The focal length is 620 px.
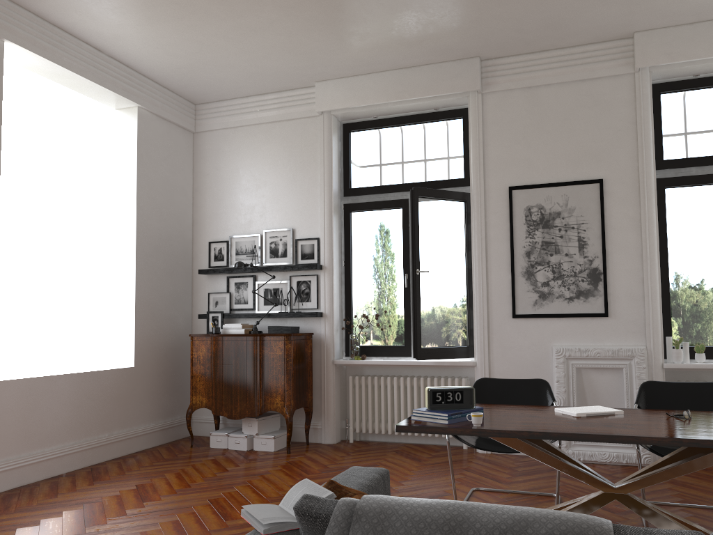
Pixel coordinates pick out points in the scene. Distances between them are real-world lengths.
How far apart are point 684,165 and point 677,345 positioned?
1740 millimetres

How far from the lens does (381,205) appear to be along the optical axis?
6959 millimetres

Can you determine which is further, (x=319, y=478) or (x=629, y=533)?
(x=319, y=478)

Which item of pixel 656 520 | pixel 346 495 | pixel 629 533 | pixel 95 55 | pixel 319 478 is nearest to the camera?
pixel 629 533

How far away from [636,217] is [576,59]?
1.66m

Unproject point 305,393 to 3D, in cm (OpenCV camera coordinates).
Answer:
(-54, 120, 656)

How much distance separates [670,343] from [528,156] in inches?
87.9

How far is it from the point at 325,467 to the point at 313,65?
13.2ft

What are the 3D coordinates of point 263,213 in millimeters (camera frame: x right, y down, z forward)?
(-1080, -783, 7170)

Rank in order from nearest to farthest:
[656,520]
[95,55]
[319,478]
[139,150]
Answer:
[656,520]
[319,478]
[95,55]
[139,150]

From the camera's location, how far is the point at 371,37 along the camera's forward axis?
583cm

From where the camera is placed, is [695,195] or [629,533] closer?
[629,533]

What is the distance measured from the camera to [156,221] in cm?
685

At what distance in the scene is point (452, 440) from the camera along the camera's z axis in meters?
6.63

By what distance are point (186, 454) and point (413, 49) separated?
15.2ft

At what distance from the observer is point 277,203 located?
712 centimetres

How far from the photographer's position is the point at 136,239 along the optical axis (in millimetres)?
6534

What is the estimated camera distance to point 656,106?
6054mm

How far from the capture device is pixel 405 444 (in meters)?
6.65

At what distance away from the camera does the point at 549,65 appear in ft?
20.1

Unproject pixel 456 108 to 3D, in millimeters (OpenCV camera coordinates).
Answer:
(1091, -1885, 6743)

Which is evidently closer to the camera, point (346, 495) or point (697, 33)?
point (346, 495)

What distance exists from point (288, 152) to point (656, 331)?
14.1ft
